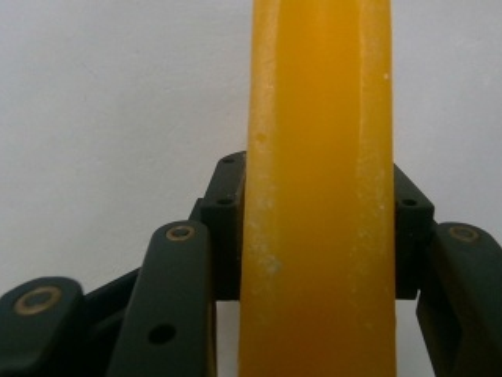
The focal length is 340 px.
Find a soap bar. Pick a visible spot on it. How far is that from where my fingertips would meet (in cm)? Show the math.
Where the fingertips would meet: pixel (296, 173), depth ≈ 10.8 cm
Soap bar: pixel (319, 324), depth ≈ 6.8 cm
Forward = object depth - fingertip depth = 6.8 - 10.8 = -4.0 cm
Right of the fingertips ≈ 0.3 cm
Down from the fingertips ≈ 3.2 cm
Distance = √(forward² + right² + down²) = √((-4.0)² + 0.3² + 3.2²) = 5.1 cm
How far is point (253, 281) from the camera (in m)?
0.07
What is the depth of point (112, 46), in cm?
13.7
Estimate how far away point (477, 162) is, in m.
0.14
